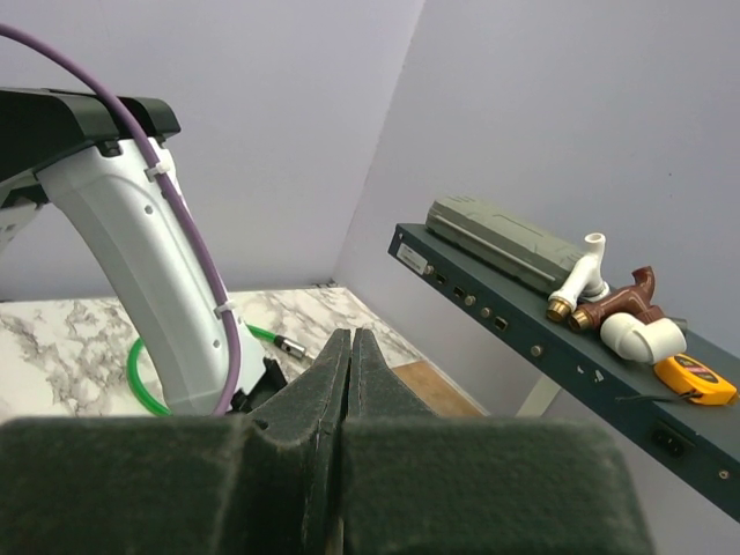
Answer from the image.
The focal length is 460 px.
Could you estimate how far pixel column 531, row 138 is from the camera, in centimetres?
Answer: 77.5 centimetres.
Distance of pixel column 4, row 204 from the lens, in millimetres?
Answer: 292 millimetres.
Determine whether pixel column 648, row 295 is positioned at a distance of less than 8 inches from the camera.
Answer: No.
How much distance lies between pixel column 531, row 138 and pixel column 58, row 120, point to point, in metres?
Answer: 0.714 metres.
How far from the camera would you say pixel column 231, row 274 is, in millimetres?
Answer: 953 millimetres.
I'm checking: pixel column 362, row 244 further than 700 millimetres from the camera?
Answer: Yes.
